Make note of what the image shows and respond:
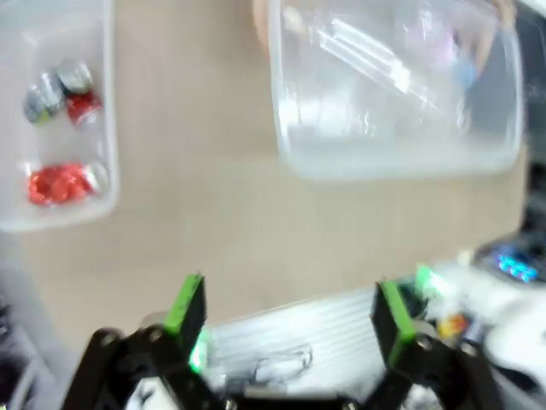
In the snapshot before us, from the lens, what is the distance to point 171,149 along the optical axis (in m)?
0.446

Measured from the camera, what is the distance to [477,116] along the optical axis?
0.533 meters

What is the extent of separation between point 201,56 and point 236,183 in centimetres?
20.8

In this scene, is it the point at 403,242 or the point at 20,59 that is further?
the point at 403,242

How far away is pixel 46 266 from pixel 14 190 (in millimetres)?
135

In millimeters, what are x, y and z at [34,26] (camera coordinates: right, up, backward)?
(-351, 280, -309)

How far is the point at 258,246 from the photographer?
1.772ft

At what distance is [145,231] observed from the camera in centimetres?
46.2

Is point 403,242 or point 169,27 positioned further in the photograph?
point 403,242

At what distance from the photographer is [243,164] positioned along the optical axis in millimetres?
492

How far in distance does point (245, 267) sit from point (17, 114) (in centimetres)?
46.2

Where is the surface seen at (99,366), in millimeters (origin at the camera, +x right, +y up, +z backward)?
(-50, -47, -75)

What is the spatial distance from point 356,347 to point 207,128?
805 mm

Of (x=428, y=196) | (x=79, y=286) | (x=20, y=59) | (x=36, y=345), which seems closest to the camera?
(x=20, y=59)

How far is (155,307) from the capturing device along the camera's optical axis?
19.73 inches

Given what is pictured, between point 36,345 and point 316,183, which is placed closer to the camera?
point 316,183

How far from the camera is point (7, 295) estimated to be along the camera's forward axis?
3.357 feet

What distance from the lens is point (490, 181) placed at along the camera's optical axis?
669mm

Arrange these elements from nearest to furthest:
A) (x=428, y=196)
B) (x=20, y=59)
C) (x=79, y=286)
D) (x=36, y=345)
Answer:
(x=20, y=59), (x=79, y=286), (x=428, y=196), (x=36, y=345)

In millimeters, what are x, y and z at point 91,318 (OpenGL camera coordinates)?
(-306, -187, -461)

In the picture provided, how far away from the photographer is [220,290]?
53.7 cm

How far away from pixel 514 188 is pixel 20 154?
1139 mm

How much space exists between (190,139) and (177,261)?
7.86 inches
